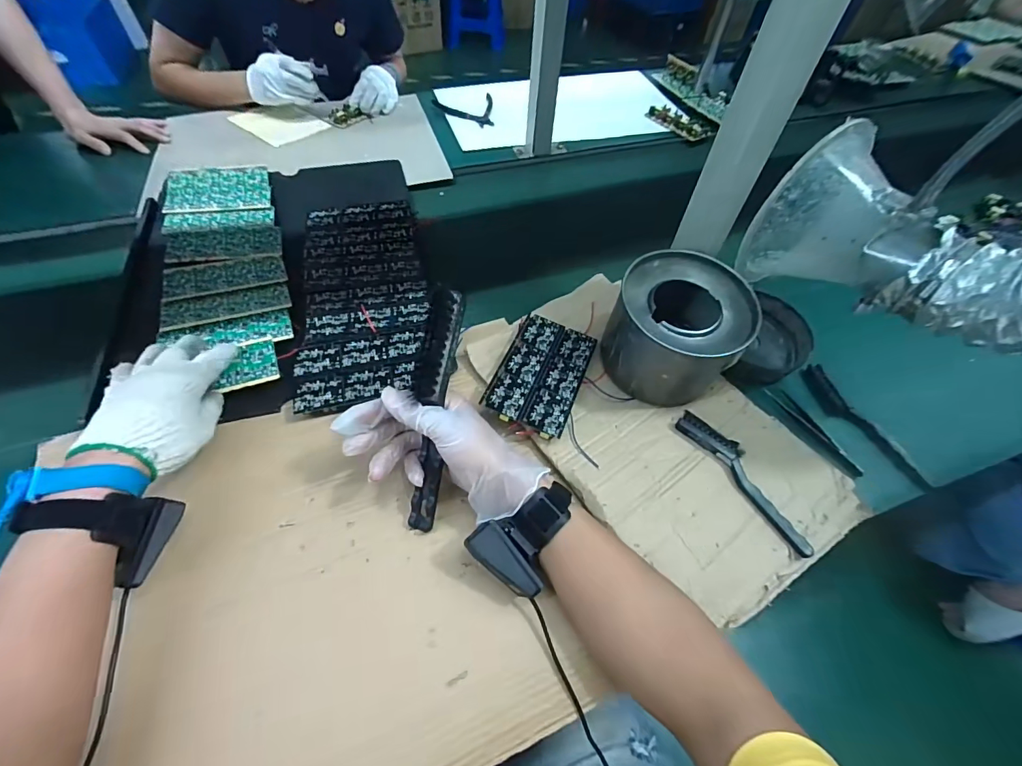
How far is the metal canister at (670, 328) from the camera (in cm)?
48.5
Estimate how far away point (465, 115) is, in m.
0.908
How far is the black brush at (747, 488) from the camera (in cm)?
45.0
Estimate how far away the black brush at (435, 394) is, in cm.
38.5
